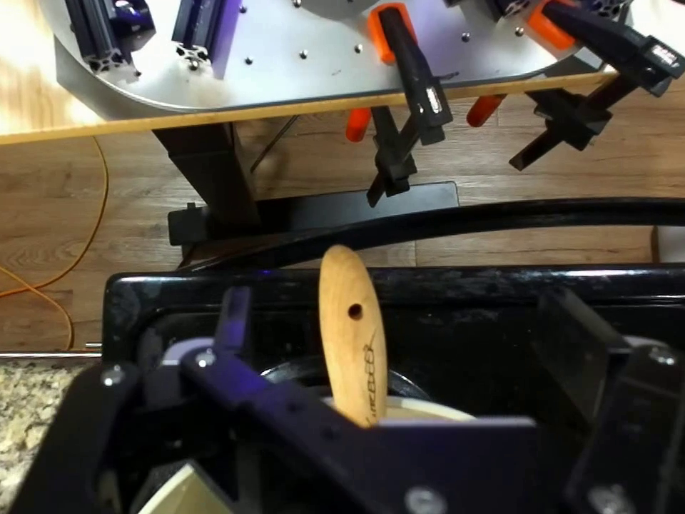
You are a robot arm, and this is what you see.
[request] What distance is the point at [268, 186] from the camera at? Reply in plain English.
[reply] I'd estimate 1260 millimetres.
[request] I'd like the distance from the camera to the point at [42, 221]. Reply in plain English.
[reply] It's 1203 millimetres away.
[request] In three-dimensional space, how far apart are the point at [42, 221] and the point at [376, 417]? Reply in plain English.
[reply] ~1257 millimetres
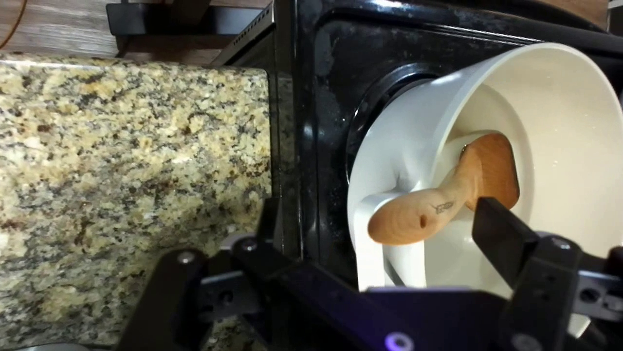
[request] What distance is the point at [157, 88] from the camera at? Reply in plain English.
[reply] I'd estimate 293 millimetres.
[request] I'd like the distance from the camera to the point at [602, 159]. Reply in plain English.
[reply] It's 319 millimetres away.
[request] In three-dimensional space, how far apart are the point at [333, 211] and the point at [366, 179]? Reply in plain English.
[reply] ~58 millimetres
